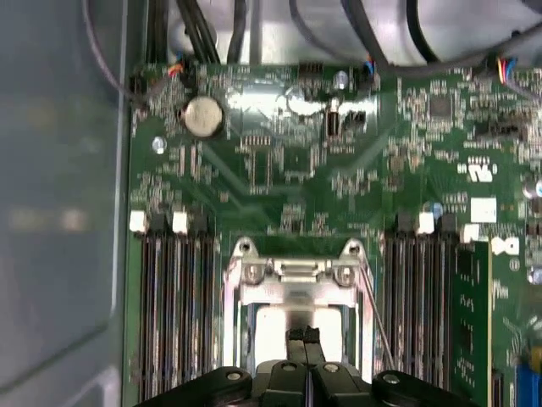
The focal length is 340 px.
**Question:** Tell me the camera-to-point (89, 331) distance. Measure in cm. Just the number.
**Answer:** 14.7

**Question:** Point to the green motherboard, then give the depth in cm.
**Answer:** (288, 161), 17.4 cm

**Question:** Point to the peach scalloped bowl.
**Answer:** Not in frame.

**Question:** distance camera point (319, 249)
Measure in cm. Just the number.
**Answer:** 17.2

